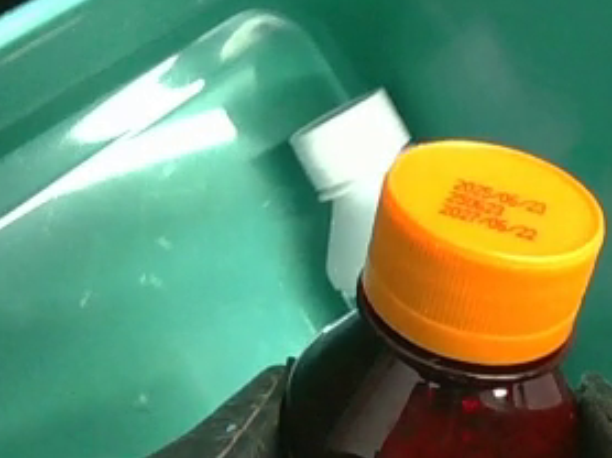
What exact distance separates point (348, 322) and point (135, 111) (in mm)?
138

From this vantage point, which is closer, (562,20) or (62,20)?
(62,20)

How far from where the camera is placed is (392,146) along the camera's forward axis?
0.747ft

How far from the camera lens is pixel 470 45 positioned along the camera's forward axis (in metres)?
0.201

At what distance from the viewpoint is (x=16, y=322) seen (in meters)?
0.229

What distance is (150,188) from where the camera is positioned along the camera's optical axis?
0.242 m

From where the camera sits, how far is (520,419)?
108 mm

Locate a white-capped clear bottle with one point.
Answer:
[335,166]

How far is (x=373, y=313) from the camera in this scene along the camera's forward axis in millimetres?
110

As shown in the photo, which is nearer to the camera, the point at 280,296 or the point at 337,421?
the point at 337,421

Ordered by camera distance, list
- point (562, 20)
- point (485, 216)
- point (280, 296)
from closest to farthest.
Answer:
point (485, 216)
point (562, 20)
point (280, 296)

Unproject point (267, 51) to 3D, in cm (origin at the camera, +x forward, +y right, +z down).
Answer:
(25.4, -1.0, -5.0)

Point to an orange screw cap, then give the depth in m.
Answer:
(481, 223), 0.101 m

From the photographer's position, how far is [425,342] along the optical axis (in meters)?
0.104

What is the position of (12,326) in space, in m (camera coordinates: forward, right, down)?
(0.229, -0.073, 0.025)

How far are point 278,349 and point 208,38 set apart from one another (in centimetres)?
8.9

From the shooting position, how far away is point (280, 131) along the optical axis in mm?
255

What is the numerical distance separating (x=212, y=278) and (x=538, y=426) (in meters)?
0.148

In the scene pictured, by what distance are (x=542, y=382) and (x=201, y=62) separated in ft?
0.533
